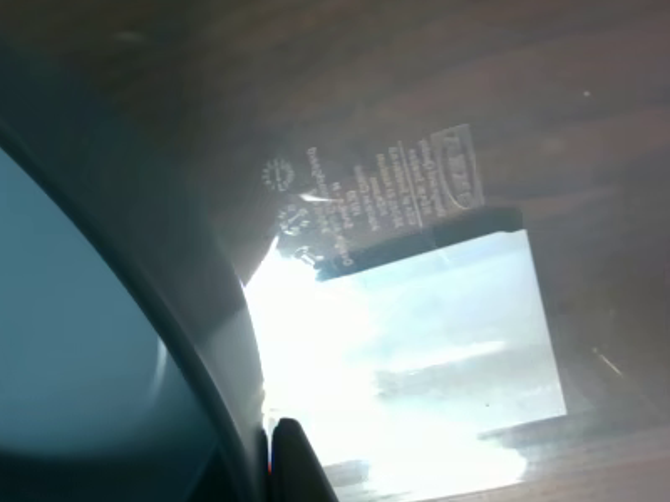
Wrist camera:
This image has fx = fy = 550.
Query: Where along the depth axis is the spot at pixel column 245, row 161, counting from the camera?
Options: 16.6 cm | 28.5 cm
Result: 16.6 cm
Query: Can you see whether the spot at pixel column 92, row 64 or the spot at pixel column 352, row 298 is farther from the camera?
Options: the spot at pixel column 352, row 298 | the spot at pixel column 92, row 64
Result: the spot at pixel column 352, row 298
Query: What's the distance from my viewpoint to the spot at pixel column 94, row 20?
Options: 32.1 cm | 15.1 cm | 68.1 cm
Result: 15.1 cm
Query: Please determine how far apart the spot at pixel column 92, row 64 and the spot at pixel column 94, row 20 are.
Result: 1.2 cm.
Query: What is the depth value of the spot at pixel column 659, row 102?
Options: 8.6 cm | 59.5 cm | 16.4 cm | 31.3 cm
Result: 16.4 cm
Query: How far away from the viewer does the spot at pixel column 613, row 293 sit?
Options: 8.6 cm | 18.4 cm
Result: 18.4 cm
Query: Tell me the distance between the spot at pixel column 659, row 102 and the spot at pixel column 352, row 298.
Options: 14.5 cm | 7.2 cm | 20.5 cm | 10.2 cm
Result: 10.2 cm
